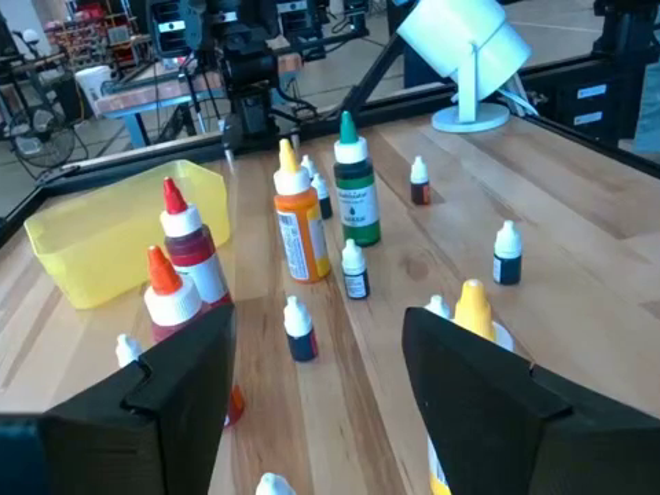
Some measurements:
The orange bottle at pixel [299, 208] or the taller red bottle at pixel [191, 252]: which is closer to the fingertips of the gripper? -> The taller red bottle
Measured perpendicular to the gripper's pointing axis, is the orange cap at pixel [167, 282] more than 2 in away? -> Yes
The orange cap at pixel [167, 282] is the target. Does the orange bottle at pixel [299, 208] need to go farther from the camera or closer to it to reach it? Answer with one word. -> Closer
